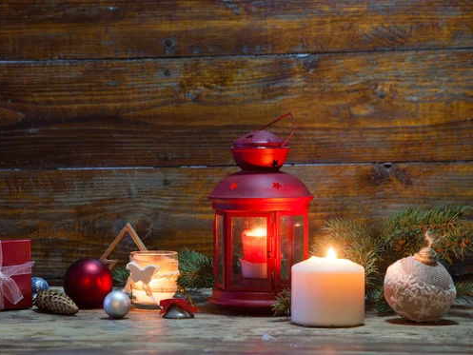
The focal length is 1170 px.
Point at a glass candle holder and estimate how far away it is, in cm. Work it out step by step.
Location: (157, 279)
Opposite edges: (146, 307), (163, 250)
Span in the image = √((163 − 146)² + (307 − 250)²) = 59 px
Real span ≈ 6.8 cm
Depth = focal length × real span / span in the image = 1170 × 6.8 / 59 = 134.8 cm
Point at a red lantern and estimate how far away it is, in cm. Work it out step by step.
Location: (259, 224)
Opposite edges: (247, 307), (270, 123)
Span in the image = √((270 − 247)² + (307 − 123)²) = 185 px
Real span ≈ 20.6 cm
Depth = focal length × real span / span in the image = 1170 × 20.6 / 185 = 130.3 cm
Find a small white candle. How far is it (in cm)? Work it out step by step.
Location: (327, 292)
Opposite edges: (290, 290), (363, 294)
Span in the image = √((363 − 290)² + (294 − 290)²) = 73 px
Real span ≈ 7.5 cm
Depth = focal length × real span / span in the image = 1170 × 7.5 / 73 = 120.2 cm
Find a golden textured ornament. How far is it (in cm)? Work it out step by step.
Location: (419, 287)
Opposite edges: (398, 260), (443, 316)
Span in the image = √((443 − 398)² + (316 − 260)²) = 72 px
Real span ≈ 7.5 cm
Depth = focal length × real span / span in the image = 1170 × 7.5 / 72 = 121.9 cm
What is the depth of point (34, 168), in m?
1.53
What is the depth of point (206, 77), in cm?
152.1
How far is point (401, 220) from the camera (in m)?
1.38
